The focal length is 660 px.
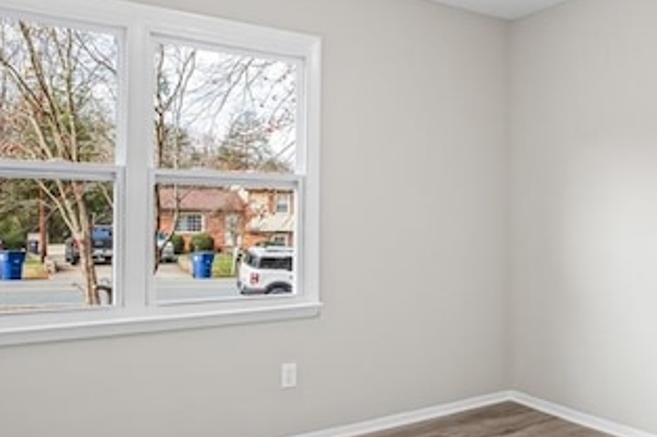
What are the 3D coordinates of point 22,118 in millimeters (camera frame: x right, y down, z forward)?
(-1310, -438, 3210)

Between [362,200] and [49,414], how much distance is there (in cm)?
185

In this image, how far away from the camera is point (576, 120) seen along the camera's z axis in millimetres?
3878

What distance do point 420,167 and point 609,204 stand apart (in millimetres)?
1166

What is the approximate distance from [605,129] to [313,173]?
171cm

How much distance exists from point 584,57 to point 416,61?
3.36ft

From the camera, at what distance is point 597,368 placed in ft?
12.2

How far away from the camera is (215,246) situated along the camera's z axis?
142 inches

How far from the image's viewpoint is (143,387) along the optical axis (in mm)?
3338

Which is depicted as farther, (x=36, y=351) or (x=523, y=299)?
(x=523, y=299)

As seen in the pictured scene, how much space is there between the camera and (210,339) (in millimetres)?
3492

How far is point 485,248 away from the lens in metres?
4.36

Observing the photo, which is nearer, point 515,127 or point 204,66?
point 204,66

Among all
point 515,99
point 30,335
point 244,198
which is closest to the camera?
point 30,335

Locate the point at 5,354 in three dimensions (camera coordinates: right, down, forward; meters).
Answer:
(-1.32, 0.57, 3.08)

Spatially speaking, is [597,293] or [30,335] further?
[597,293]

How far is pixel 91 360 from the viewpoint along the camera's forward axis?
324 cm

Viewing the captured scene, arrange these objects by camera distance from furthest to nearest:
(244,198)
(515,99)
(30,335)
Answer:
(515,99) → (244,198) → (30,335)

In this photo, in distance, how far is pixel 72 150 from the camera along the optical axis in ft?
10.8

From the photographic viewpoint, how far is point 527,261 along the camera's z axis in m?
4.27

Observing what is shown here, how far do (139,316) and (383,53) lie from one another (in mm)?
1978

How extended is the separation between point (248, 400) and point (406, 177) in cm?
155

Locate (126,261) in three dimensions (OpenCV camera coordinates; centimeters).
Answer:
(-92, 20, 334)
